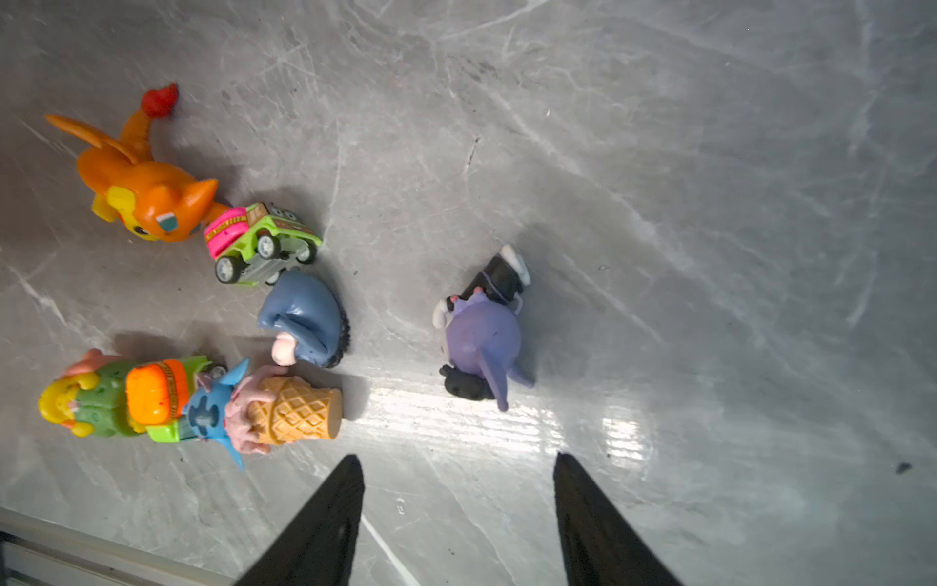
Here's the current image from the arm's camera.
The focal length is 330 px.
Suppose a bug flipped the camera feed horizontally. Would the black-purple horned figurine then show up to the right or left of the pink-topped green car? Left.
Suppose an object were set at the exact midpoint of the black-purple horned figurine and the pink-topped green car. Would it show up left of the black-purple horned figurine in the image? Yes.
